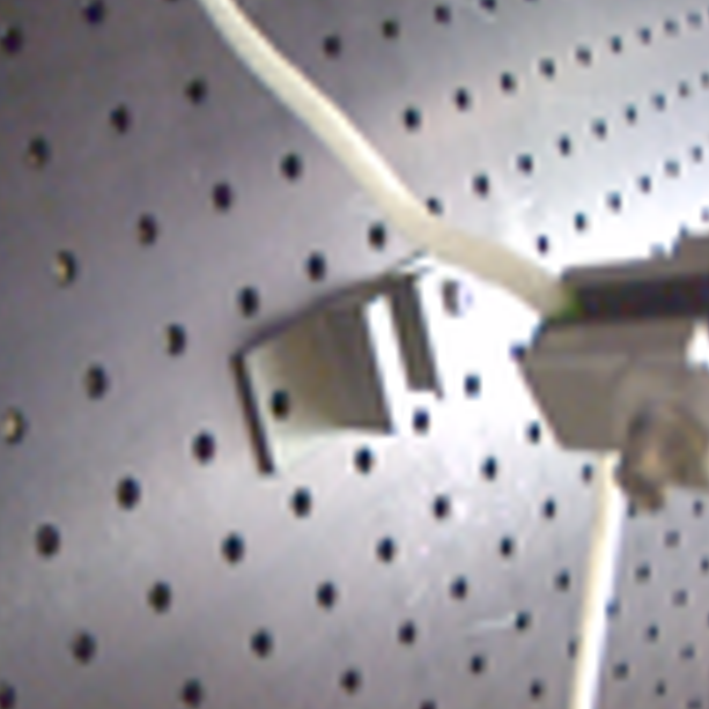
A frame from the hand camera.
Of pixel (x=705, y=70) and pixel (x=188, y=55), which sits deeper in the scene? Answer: Pixel (x=705, y=70)
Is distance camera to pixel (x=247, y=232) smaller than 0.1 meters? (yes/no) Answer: No
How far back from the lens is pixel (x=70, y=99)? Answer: 0.197 meters
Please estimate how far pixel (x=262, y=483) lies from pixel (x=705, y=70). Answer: 0.281 meters
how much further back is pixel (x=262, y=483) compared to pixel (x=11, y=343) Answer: 0.039 meters
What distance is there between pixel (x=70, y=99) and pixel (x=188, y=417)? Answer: 0.074 meters
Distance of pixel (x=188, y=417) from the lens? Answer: 0.216 meters
